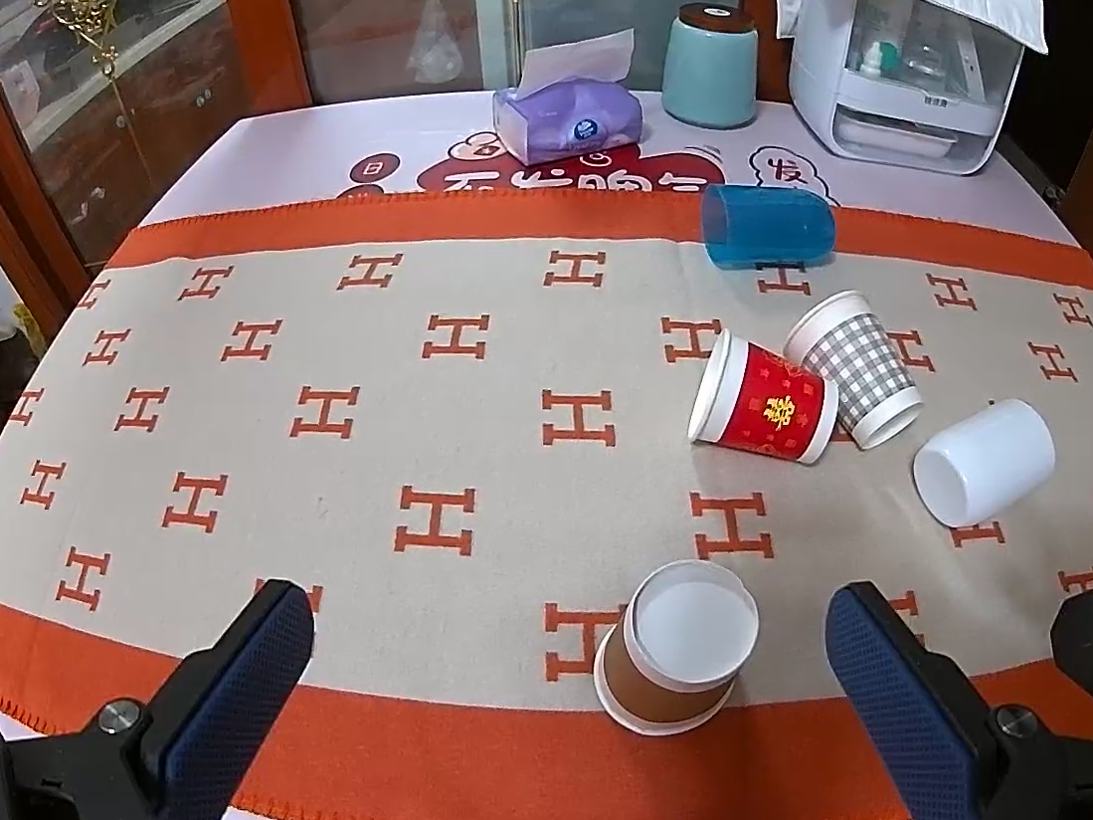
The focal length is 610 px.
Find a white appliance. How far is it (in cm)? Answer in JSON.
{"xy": [910, 24], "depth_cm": 48.2}
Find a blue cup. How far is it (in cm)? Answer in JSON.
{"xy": [750, 222], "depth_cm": 44.4}
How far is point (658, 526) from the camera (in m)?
0.345
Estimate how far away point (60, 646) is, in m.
0.284
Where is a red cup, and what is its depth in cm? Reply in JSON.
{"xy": [761, 401], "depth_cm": 33.0}
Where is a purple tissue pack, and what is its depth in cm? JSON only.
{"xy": [573, 104], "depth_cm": 56.5}
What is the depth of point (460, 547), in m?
0.339
